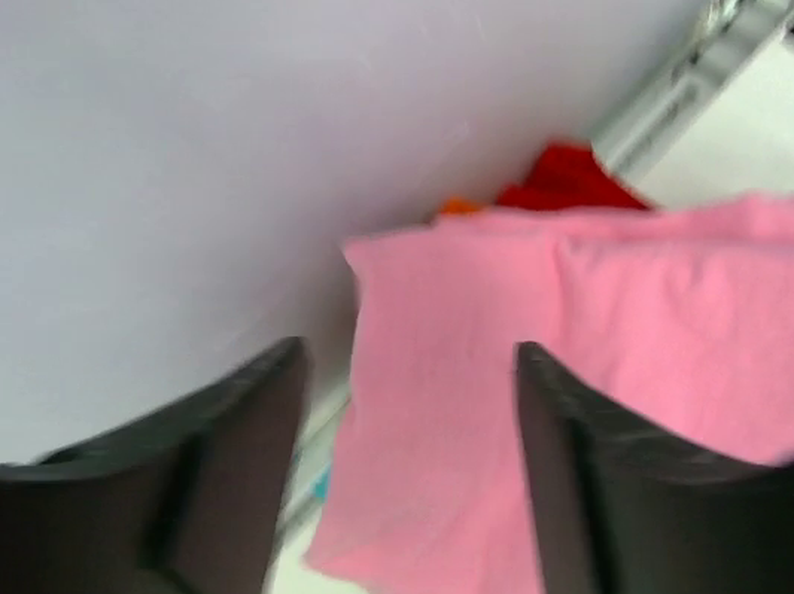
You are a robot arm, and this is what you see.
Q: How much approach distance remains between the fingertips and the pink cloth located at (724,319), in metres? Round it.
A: 0.08 metres
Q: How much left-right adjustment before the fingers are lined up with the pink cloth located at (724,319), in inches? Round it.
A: 6 inches to the right
